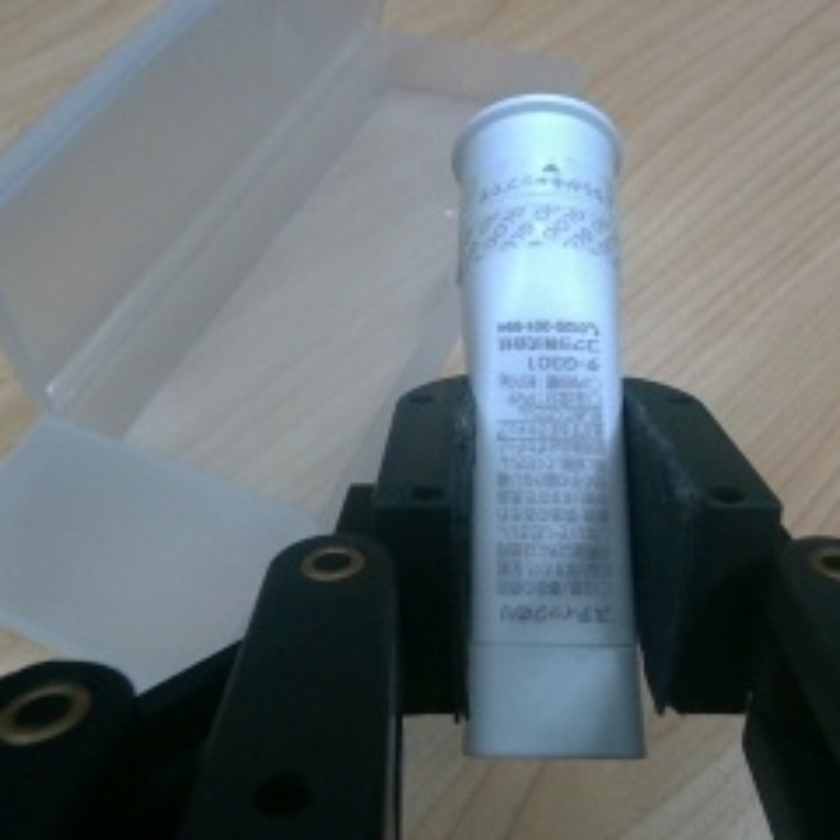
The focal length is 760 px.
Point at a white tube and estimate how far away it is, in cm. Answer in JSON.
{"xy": [537, 159], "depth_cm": 11.9}
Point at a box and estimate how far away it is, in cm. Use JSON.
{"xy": [201, 236], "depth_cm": 20.9}
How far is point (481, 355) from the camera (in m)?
0.104
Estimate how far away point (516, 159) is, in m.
0.120
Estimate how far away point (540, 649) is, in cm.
8.7
